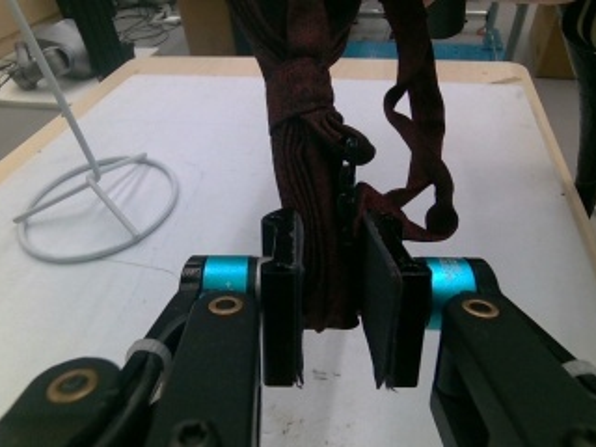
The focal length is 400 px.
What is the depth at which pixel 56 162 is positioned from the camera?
400 millimetres

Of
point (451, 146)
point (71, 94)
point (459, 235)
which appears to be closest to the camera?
point (459, 235)

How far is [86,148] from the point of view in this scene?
310 mm

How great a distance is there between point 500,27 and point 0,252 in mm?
1823

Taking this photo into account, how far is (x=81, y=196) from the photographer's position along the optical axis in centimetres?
35.8

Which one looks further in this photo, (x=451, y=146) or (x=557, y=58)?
(x=557, y=58)

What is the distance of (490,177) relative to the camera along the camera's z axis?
34.4 centimetres

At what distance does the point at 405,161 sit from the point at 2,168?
16.94 inches

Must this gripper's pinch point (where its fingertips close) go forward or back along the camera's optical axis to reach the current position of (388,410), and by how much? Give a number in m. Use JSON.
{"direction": "forward", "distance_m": 0.098}

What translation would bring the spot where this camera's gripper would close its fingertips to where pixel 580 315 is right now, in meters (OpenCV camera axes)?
(0.162, 0.049, 0.133)

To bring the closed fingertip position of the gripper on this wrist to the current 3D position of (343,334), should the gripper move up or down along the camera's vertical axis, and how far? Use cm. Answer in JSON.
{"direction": "down", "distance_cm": 6.1}

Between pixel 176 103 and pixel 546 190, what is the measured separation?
39.6cm

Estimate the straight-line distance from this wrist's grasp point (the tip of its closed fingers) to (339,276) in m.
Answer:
0.022

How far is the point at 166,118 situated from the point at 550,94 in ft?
5.781

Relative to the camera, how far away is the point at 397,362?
75 millimetres

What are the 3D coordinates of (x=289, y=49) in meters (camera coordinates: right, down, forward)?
(-0.002, -0.040, 0.091)

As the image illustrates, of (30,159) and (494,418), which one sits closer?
(494,418)

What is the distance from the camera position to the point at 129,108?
0.476 m

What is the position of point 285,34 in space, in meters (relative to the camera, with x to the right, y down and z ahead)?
(-0.003, -0.044, 0.092)

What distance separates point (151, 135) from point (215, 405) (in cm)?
42.3

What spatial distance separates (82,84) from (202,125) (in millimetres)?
1882

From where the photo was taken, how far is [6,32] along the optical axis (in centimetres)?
240.6

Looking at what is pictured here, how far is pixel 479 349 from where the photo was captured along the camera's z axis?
5.7 centimetres

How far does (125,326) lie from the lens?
25.7 centimetres

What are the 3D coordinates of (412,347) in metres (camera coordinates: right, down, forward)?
(0.021, 0.022, 0.073)

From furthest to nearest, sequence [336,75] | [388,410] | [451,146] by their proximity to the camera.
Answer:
[336,75], [451,146], [388,410]

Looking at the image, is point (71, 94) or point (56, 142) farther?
point (71, 94)
